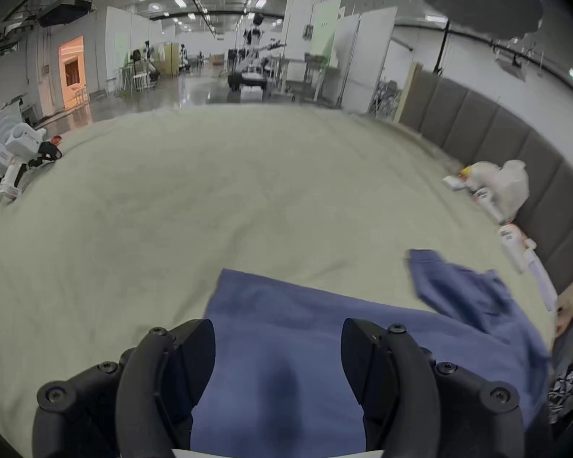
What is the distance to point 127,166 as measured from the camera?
29.0cm

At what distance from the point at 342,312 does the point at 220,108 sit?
0.68 meters

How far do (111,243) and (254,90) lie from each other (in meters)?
3.25

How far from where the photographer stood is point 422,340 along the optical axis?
0.15m

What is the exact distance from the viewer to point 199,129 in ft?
1.41

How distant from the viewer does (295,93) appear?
350.3 cm

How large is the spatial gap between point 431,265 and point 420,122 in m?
0.91

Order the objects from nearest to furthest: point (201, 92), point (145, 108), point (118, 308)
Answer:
point (118, 308)
point (145, 108)
point (201, 92)

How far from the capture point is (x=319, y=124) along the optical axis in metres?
0.57

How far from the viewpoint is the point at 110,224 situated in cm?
19.6

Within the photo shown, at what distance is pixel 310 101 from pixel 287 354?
3.81m

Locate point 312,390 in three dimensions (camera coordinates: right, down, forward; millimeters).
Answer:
(20, 116, 118)

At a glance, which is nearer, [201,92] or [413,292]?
[413,292]

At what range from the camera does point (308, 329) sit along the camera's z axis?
0.493ft

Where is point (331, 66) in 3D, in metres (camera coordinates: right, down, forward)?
(0.772, -2.684, 2.672)

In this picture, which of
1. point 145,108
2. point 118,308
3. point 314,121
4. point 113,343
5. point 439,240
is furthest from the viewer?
point 145,108

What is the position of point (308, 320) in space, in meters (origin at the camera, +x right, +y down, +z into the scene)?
(0.018, 0.074, 0.156)

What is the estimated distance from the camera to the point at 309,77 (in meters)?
3.57

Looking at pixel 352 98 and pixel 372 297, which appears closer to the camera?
pixel 372 297

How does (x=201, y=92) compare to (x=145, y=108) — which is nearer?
(x=145, y=108)

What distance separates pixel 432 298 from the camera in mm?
191

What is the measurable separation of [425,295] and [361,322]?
0.15 meters

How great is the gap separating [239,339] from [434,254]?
272 mm
